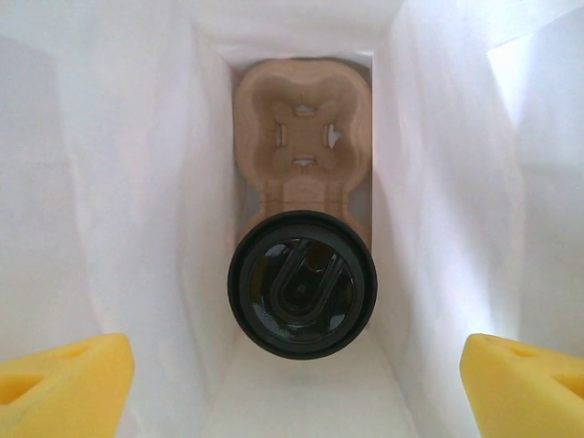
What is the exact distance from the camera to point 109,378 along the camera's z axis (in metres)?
0.083

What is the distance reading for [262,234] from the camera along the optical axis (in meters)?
0.198

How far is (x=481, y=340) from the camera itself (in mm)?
85

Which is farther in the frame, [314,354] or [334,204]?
[334,204]

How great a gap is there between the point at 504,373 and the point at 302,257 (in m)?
0.129

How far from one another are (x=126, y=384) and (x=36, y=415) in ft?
0.103

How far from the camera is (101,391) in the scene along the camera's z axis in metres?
0.080

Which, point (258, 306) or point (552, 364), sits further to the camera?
point (258, 306)

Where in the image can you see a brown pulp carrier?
(303, 128)

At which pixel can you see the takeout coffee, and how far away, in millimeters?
(301, 286), 200 millimeters

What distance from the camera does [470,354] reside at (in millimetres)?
89

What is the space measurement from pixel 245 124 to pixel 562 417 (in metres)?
0.251

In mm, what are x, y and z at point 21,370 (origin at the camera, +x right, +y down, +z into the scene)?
(-55, 31, 71)

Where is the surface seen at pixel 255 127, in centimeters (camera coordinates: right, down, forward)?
(-3.1, -6.9, 27.6)

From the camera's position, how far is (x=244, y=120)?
27.1 cm

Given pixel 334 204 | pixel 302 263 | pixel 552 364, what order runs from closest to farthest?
pixel 552 364, pixel 302 263, pixel 334 204

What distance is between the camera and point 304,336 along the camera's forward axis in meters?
0.200

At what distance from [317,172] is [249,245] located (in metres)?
0.104

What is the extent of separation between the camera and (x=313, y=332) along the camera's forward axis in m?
0.200
